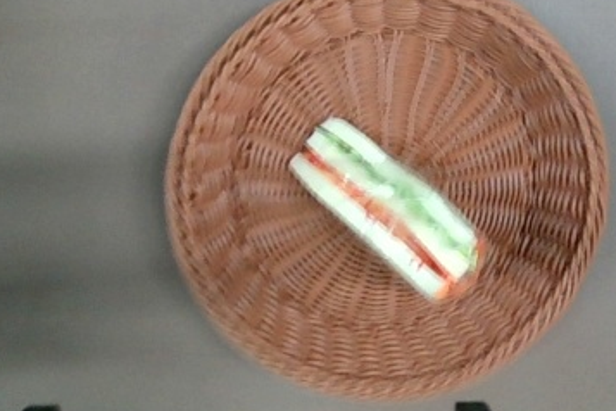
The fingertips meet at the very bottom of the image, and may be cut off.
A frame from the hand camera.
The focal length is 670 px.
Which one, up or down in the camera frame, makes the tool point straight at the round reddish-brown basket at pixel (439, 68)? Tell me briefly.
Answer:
The answer is up.
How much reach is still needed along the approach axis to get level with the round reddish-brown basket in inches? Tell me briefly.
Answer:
Close to 12.6 inches.
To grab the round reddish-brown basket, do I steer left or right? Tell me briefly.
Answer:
Right.
